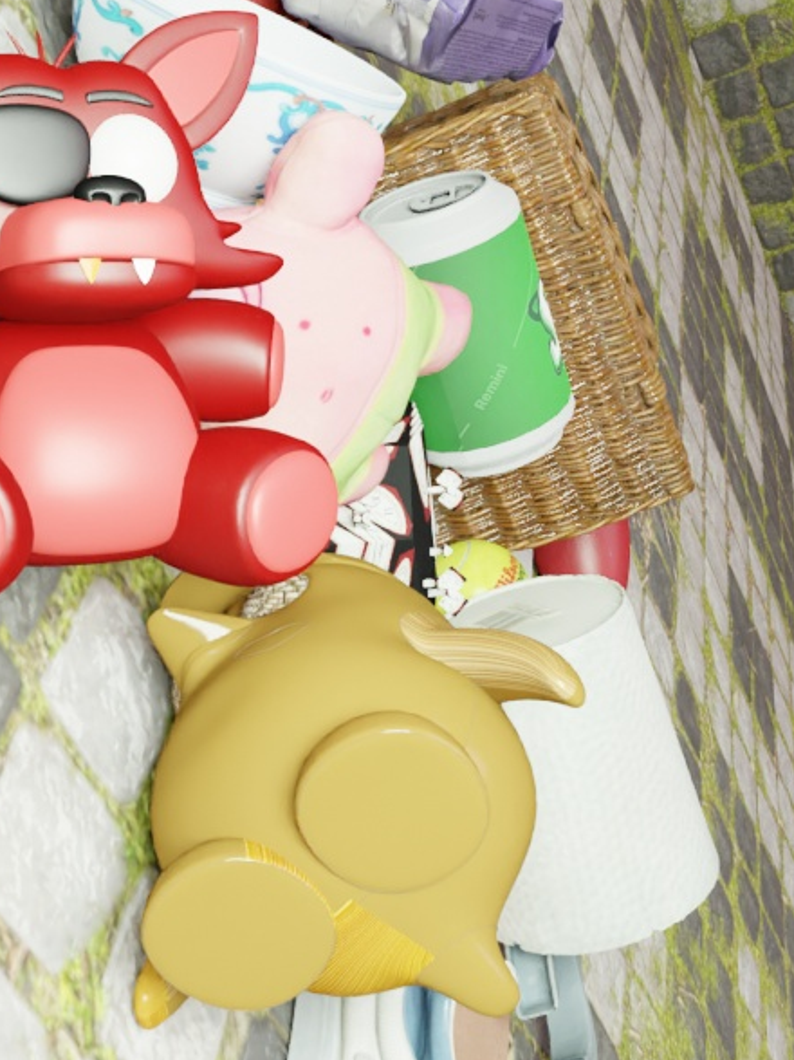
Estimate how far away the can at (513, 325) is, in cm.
84.5
